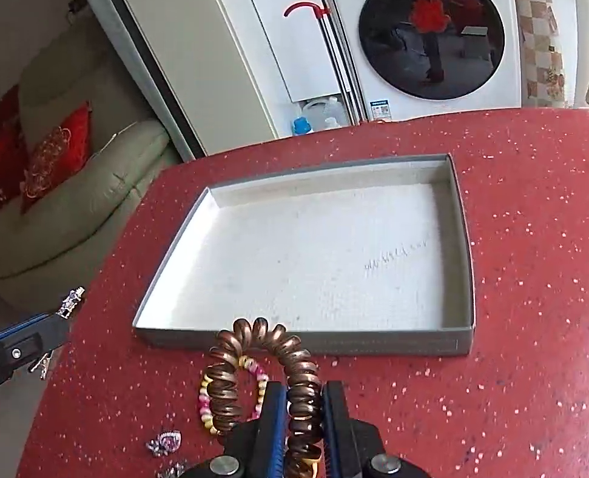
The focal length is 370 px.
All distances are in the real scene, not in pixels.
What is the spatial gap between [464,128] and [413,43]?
2.764ft

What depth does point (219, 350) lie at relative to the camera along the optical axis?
0.125 m

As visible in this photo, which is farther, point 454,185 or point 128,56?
point 128,56

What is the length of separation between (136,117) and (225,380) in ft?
4.606

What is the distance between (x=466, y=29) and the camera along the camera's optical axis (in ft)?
3.310

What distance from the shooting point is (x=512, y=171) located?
1.175 feet

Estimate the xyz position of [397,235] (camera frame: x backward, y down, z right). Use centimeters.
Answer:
(-33.5, -0.4, 9.4)

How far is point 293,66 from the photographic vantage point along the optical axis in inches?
50.18

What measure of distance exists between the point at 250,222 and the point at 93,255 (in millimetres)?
885

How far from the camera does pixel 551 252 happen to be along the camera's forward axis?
269mm

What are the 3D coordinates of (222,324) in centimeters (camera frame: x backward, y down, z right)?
(-32.6, 7.6, -6.5)

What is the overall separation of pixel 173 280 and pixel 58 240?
3.010 feet

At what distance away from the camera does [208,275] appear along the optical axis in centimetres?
38.1

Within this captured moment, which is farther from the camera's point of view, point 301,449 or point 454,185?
point 454,185

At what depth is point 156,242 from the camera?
476 millimetres

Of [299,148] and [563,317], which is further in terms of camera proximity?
[299,148]

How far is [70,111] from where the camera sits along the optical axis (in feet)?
4.465
